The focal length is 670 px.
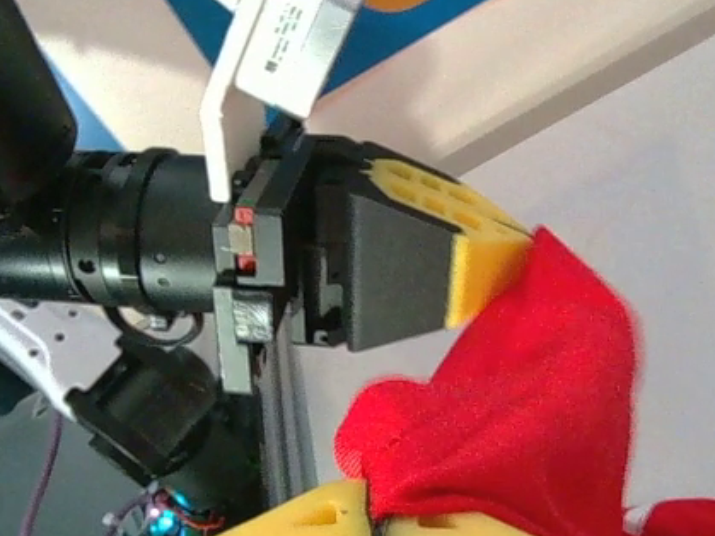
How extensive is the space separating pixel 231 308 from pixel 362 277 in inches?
1.75

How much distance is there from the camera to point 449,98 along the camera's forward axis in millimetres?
716

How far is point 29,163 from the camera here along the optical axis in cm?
20.1

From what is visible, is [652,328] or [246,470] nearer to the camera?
[652,328]

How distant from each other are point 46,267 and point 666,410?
34.4cm

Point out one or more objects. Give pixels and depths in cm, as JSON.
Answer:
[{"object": "shirt", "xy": [511, 413], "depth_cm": 9.5}]

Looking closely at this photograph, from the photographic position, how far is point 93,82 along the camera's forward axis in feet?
2.117

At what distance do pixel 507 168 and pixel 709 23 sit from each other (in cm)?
27.5

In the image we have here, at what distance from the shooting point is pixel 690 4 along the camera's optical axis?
703 mm

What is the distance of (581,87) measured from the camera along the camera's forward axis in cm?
72.1

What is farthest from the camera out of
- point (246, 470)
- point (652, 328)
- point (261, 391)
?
point (261, 391)

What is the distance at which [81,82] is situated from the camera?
2.113 ft

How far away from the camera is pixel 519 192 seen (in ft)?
2.062

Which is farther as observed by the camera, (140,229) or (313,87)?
(140,229)

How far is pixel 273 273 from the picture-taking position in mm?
193

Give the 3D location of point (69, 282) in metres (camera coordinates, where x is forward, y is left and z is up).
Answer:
(0.229, 0.098, -0.005)

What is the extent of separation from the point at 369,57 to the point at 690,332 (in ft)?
1.352

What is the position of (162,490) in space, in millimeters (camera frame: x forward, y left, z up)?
(494, 144, -165)
